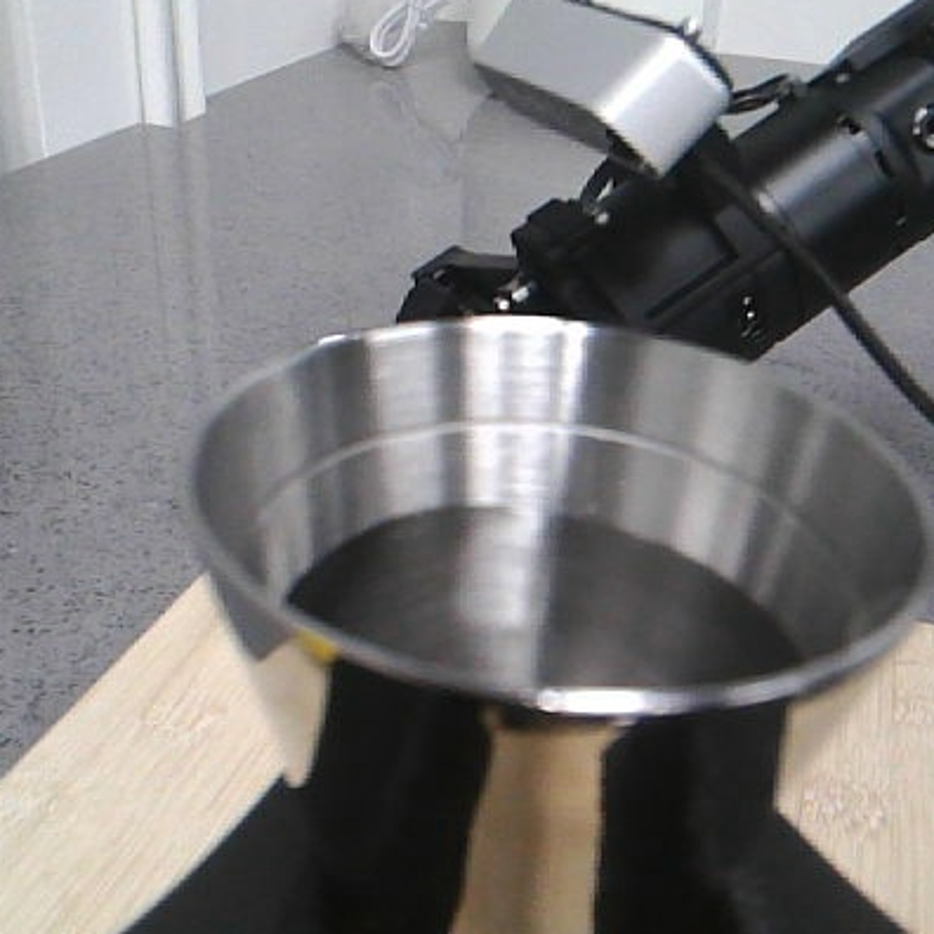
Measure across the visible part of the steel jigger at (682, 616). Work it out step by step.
True span ≈ 4.2 cm
Endpoints: (286, 760), (929, 527)
Span in the image = √((929 − 286)² + (760 − 527)²) = 684 px
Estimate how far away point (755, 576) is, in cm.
9.2
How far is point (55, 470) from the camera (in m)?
0.426
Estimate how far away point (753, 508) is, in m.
0.091
